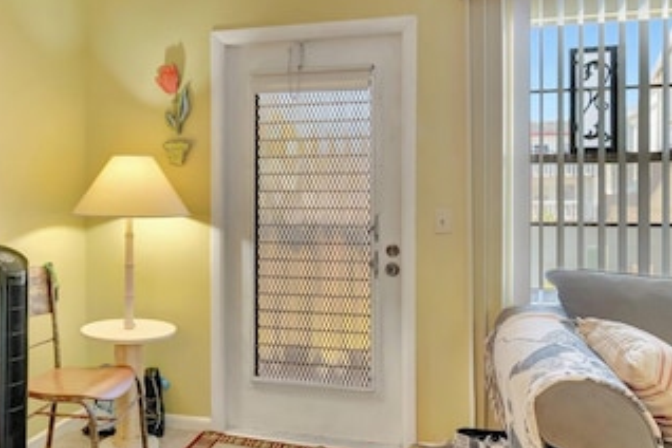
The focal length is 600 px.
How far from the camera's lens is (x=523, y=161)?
2.79 m

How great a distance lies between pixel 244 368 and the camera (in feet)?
10.1

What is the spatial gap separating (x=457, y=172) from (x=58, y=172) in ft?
6.32

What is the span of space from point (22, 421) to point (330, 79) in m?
1.99

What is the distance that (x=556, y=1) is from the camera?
8.97 feet

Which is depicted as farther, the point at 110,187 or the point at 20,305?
the point at 110,187

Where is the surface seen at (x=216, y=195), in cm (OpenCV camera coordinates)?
(-61, -14, 296)

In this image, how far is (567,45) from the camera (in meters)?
2.74

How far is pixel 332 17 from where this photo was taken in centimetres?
288

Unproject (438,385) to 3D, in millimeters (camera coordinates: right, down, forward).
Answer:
(457, 748, 2907)

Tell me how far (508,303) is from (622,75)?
1.09m

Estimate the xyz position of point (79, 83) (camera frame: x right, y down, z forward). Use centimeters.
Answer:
(-137, -75, 303)

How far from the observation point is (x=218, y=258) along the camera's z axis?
3.00 metres

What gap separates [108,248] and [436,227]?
169 cm

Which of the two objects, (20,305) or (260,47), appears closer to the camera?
(20,305)

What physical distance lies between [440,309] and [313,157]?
0.93 metres

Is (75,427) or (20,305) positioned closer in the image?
(20,305)

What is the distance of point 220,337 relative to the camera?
3.02 meters

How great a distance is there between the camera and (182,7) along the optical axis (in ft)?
9.78

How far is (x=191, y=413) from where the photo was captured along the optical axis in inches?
121

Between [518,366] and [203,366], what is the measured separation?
168 centimetres
